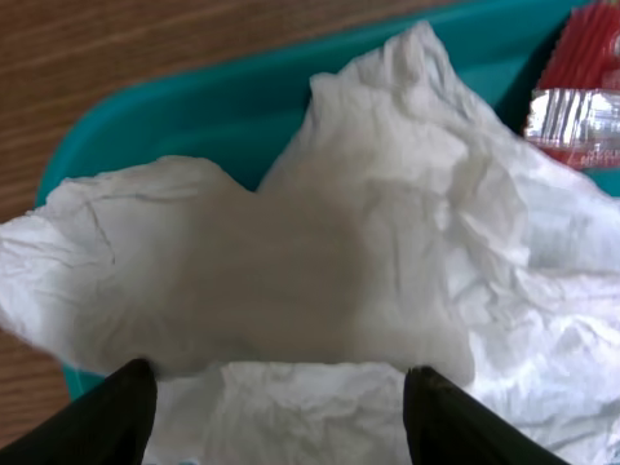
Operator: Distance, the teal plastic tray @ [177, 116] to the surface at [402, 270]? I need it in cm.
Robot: 8 cm
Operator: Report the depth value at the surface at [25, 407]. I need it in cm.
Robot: 15 cm
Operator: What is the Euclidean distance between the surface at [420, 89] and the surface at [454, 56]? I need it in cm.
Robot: 3 cm
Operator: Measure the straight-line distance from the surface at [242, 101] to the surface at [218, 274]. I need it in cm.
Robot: 5 cm
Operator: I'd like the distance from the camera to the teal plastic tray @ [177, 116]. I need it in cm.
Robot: 12 cm
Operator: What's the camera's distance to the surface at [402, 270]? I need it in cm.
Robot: 10 cm
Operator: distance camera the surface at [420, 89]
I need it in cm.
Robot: 10 cm
